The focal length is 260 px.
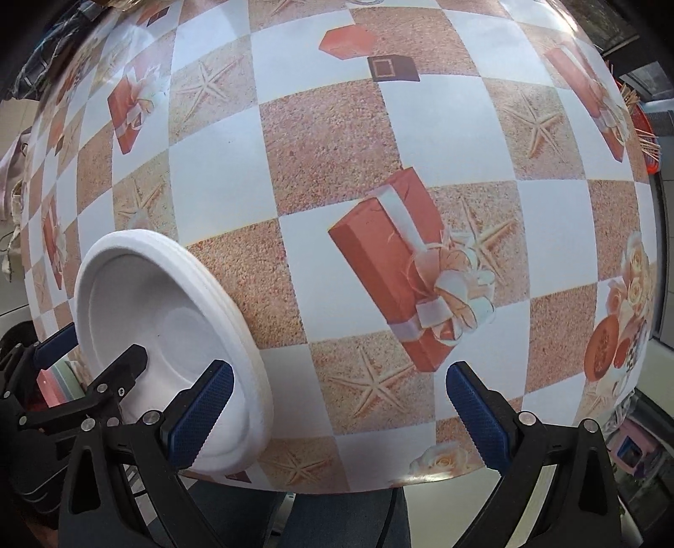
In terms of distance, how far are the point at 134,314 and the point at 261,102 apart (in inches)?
5.71

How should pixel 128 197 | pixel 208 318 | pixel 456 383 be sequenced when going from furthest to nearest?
pixel 128 197, pixel 456 383, pixel 208 318

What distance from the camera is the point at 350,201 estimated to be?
0.387 ft

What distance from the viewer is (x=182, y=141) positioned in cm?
11.6

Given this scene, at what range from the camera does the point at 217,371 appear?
0.09 metres

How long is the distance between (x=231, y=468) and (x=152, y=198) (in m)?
0.16

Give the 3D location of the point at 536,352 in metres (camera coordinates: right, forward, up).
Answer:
(0.122, 0.123, -0.040)

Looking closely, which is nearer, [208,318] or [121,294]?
[208,318]

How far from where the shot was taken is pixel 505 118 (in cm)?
10.0

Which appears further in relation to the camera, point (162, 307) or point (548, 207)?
point (162, 307)

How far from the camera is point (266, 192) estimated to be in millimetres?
120

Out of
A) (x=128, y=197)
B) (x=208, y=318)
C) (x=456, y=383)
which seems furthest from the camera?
(x=128, y=197)

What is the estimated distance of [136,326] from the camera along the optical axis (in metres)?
0.13

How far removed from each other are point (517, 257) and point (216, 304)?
0.14 m

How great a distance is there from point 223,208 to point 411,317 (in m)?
0.11

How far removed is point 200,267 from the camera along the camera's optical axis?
0.267 feet

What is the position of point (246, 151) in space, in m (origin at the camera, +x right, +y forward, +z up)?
(-0.049, 0.116, 0.070)

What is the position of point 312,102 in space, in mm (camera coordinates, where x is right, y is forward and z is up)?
(-14, 108, 95)

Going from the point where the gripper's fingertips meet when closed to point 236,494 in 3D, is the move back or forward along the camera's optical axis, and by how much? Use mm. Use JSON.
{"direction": "forward", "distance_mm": 132}

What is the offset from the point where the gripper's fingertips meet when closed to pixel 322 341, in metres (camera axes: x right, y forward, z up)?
(-0.010, 0.004, 0.008)

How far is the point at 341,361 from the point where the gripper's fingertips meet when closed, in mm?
6

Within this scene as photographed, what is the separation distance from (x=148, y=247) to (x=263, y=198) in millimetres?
63

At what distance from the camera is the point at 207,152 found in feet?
0.39

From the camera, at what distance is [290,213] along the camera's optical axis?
0.398 feet

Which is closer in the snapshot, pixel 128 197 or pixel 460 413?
pixel 460 413

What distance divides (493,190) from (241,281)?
141mm

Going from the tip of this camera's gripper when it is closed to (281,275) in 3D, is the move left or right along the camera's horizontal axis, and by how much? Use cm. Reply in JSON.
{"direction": "left", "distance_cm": 3.1}
